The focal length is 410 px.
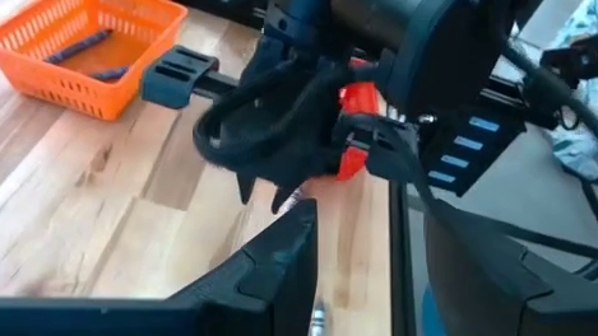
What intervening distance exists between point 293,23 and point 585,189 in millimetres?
2221

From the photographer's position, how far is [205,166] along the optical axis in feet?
1.281

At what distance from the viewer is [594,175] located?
6.151 ft

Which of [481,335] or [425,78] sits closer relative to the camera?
[481,335]

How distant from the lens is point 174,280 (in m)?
0.314

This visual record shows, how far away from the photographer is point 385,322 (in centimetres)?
33.4

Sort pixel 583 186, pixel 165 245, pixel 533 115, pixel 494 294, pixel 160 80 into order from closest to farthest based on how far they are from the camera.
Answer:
pixel 494 294 → pixel 160 80 → pixel 165 245 → pixel 533 115 → pixel 583 186

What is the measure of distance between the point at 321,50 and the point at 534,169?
202.6 centimetres

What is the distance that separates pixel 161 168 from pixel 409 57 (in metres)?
0.276

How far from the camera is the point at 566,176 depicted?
1.942 m

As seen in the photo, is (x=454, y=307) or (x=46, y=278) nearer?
(x=454, y=307)

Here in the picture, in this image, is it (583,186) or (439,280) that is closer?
(439,280)

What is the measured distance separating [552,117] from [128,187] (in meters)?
0.576

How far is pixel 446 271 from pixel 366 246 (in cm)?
29.8

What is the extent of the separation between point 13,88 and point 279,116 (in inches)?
11.86

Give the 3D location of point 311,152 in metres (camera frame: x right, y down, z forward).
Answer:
(0.007, -0.008, 0.212)

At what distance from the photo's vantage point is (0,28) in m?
0.352

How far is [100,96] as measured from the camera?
35.8 cm

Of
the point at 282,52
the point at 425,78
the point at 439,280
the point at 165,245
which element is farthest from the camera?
the point at 165,245

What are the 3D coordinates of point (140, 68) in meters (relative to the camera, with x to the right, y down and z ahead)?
(-0.141, -0.090, 0.381)

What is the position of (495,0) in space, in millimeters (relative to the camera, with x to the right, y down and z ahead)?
(78, -66, 153)

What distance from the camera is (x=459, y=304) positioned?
0.263ft

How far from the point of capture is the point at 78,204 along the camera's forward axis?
1.094 ft
